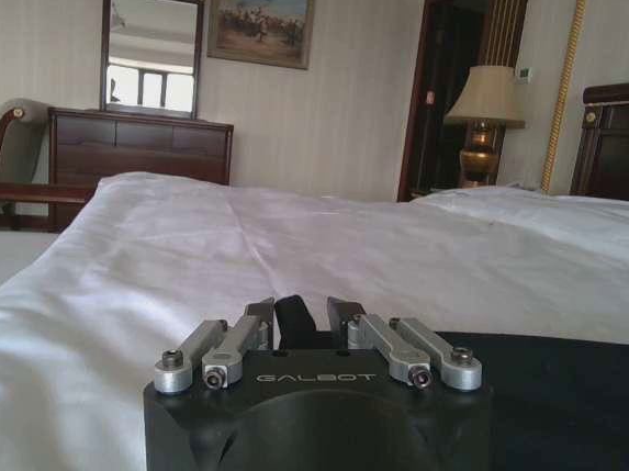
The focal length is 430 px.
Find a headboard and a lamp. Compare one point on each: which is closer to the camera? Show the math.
Headboard: pixel (601, 175), depth ≈ 198.7 cm
Lamp: pixel (486, 108), depth ≈ 234.4 cm
Depths: 198.7 < 234.4
Closer: headboard
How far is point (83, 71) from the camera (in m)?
3.114
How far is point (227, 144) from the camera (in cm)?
297.4
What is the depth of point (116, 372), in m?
0.296
